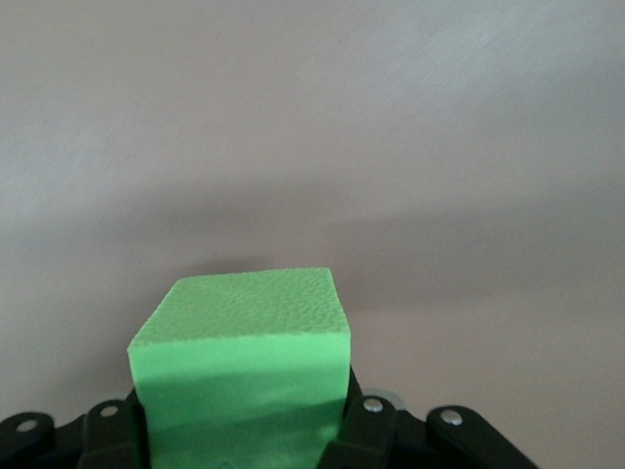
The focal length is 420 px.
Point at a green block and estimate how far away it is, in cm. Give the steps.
Position in the image: (241, 357)
Opposite edges: (131, 368), (348, 368)
Size in the image = 348 − 131 = 217 px
Physical size ≈ 5.8 cm
Depth = focal length × physical size ÷ size in the image = 420 × 5.8 ÷ 217 = 11.2 cm
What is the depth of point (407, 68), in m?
0.244
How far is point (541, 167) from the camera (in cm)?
24.8
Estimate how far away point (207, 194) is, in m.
0.268
